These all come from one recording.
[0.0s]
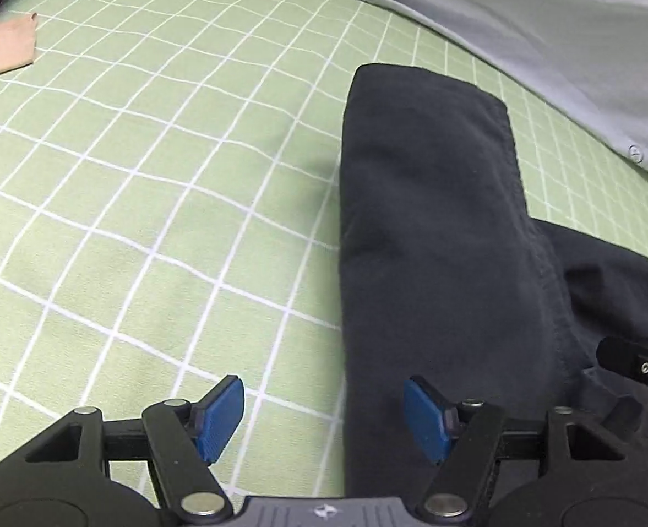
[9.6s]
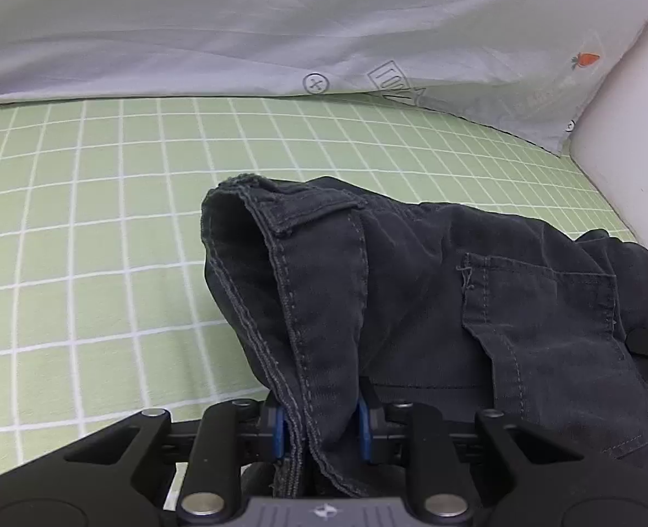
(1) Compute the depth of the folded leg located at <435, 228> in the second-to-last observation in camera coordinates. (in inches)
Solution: 7.5 inches.
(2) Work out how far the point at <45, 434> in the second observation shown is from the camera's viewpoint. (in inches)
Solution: 6.5 inches.
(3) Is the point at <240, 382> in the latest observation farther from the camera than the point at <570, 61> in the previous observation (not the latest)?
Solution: No.
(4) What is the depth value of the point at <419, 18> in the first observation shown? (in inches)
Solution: 17.3 inches.
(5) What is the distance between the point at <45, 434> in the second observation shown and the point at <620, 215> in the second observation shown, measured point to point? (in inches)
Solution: 33.1 inches.
